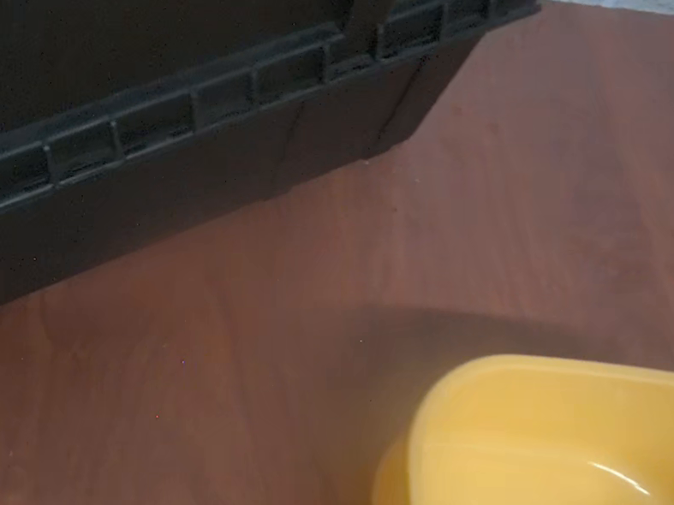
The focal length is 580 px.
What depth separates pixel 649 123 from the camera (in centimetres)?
48.1

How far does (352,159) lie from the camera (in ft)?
1.255

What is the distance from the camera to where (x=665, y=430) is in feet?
1.011

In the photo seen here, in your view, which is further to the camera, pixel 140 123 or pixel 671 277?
pixel 671 277

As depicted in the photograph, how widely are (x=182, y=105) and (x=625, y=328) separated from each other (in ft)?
0.913

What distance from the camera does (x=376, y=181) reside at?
15.23 inches

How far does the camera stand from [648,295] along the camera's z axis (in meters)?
0.401

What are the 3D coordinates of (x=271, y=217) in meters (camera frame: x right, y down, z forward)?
(-0.040, -0.018, 0.349)

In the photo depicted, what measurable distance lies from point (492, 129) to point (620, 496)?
218 millimetres

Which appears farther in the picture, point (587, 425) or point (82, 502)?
point (587, 425)

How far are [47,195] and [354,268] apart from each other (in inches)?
7.47

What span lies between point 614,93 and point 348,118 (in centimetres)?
23.7

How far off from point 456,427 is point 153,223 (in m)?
0.175

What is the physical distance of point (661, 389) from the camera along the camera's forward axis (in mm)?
289

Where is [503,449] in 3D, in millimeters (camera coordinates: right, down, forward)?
(76, 91, 313)

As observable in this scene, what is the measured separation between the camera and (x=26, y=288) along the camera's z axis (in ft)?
0.867

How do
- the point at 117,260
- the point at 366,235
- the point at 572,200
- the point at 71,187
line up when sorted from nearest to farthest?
the point at 71,187, the point at 117,260, the point at 366,235, the point at 572,200

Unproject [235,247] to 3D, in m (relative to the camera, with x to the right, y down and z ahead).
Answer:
(-0.057, -0.003, 0.331)

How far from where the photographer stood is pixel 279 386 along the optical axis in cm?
29.6

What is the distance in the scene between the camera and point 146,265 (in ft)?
1.008

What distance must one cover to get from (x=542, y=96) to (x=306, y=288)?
0.227m

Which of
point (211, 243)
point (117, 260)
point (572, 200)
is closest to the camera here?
point (117, 260)

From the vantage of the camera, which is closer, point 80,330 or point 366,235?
point 80,330
